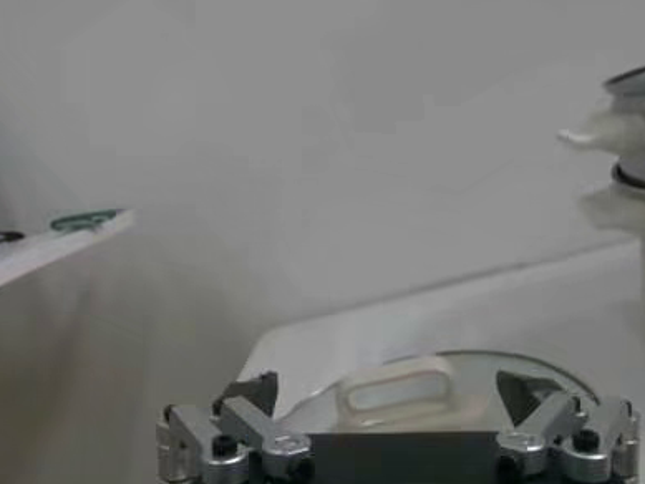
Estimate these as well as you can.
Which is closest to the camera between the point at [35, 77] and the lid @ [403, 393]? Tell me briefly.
That's the lid @ [403, 393].
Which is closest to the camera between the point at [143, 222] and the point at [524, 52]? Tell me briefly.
That's the point at [524, 52].
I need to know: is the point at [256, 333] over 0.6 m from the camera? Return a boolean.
true
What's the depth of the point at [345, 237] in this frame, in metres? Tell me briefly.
Maybe 0.730 m.
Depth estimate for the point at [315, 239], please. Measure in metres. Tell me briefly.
The point at [315, 239] sits about 0.736 m away.
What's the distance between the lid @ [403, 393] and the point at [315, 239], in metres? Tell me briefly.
~0.358 m
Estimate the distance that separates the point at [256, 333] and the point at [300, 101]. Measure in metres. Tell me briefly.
It's about 0.325 m.
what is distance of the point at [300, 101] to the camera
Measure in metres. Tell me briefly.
0.698 m, roughly.
